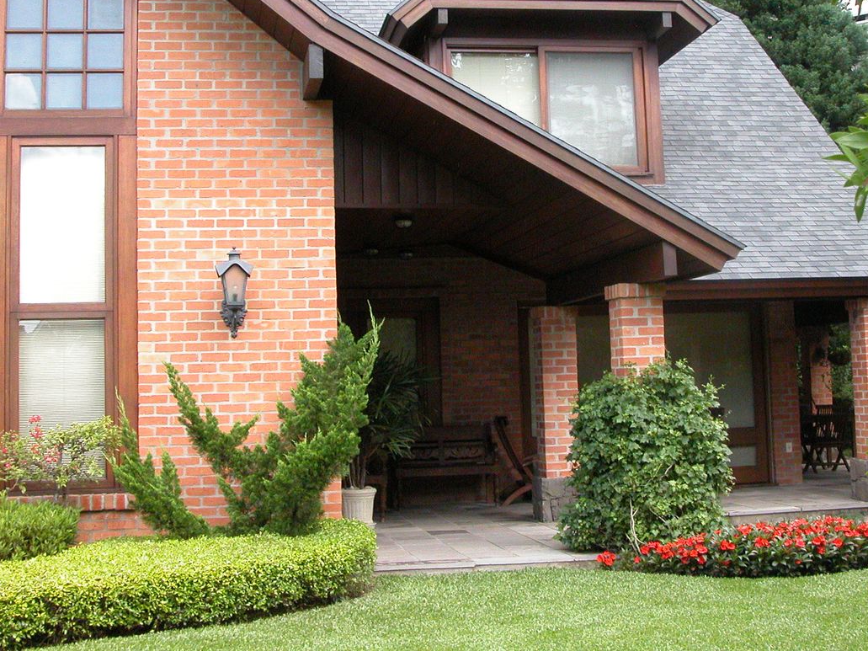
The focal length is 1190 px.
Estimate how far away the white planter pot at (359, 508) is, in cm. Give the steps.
Edges: (368, 486), (368, 525)
True size ≈ 34.9 cm
Size in the image = 525 − 486 = 39 px
Distance = focal length × true size ÷ size in the image = 1190 × 34.9 ÷ 39 = 1064.9 cm
